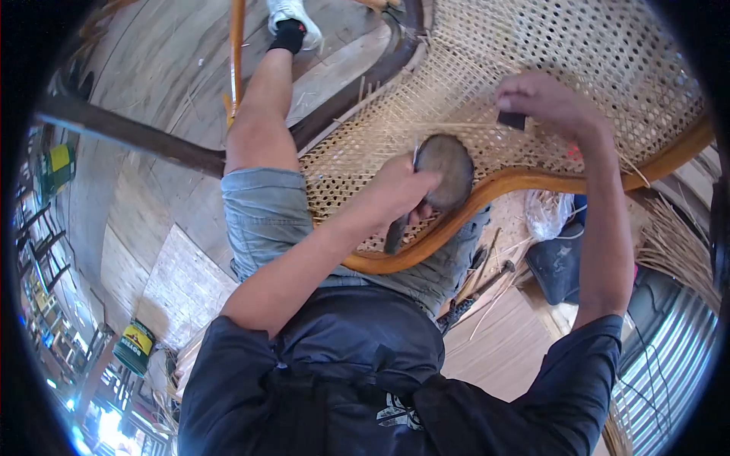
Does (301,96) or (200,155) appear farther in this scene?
(301,96)

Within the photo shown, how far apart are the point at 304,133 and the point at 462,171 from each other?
11.00 inches

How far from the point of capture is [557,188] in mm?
283

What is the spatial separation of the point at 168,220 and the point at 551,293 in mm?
1295

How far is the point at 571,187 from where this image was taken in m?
0.270

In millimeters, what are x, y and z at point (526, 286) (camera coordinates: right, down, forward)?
(482, 159, 602)

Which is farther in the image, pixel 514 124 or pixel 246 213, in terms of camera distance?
pixel 246 213

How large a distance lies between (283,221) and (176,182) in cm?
65.8

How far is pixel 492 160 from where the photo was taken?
310 mm

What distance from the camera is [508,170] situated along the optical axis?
30.5cm

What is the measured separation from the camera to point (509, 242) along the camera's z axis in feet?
1.685

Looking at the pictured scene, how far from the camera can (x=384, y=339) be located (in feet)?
0.864

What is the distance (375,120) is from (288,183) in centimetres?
17.8

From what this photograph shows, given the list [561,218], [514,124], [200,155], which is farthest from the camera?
[561,218]

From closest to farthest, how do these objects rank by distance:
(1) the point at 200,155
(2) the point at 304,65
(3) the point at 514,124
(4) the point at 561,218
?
(3) the point at 514,124
(1) the point at 200,155
(4) the point at 561,218
(2) the point at 304,65

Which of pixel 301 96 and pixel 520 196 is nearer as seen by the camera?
pixel 520 196

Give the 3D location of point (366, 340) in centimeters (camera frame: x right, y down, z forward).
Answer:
(-0.6, 12.5, 25.7)

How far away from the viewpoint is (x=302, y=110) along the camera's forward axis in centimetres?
57.4

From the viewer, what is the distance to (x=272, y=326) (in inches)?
9.82

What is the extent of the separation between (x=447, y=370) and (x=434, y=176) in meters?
0.576

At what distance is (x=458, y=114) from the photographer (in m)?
0.311

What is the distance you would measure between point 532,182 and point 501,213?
0.590 ft

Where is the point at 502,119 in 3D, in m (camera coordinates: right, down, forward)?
(0.153, -0.135, 0.218)
